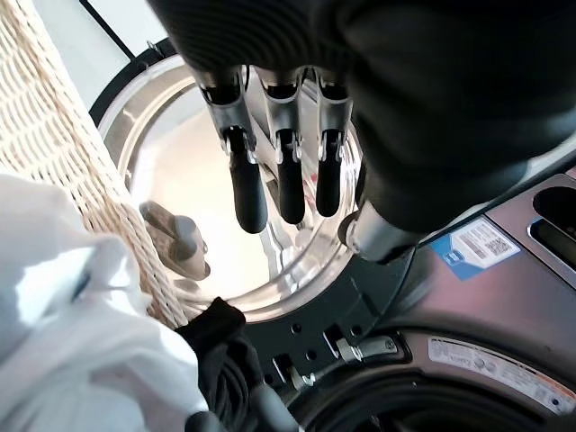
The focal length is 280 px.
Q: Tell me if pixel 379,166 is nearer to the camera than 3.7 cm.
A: No.
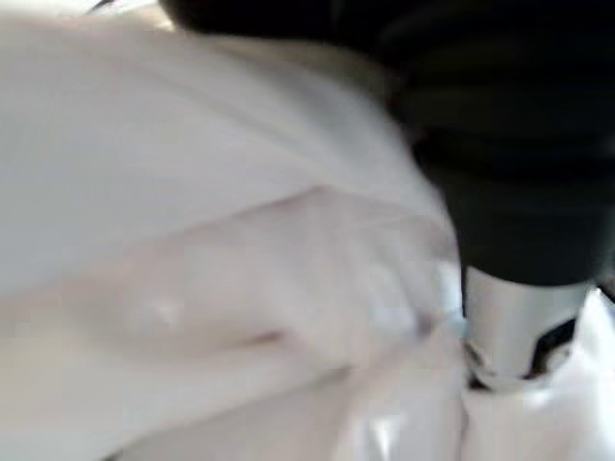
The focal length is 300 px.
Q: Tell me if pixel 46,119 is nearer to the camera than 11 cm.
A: Yes.
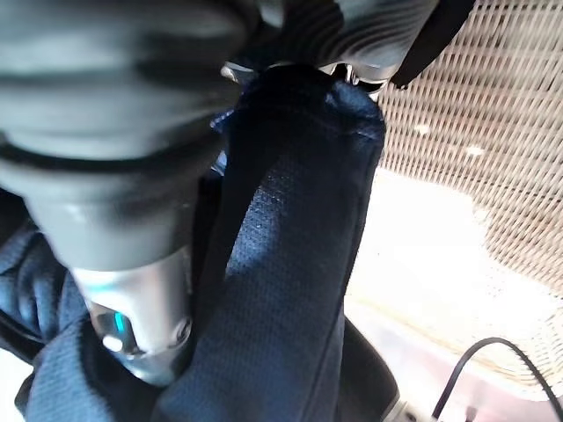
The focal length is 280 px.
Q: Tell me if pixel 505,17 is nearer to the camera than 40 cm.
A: Yes.
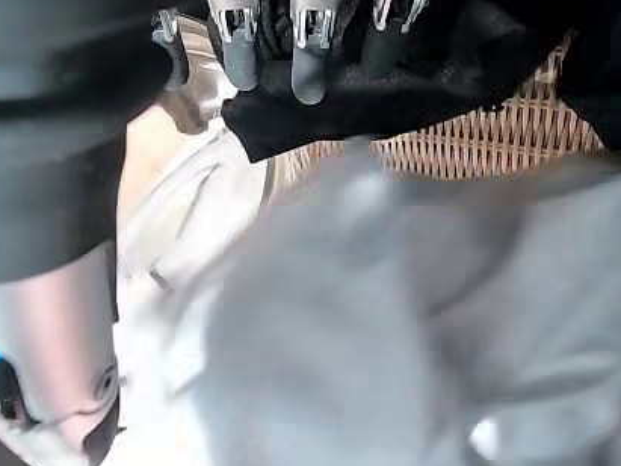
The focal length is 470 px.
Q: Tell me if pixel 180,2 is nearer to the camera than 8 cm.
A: Yes.
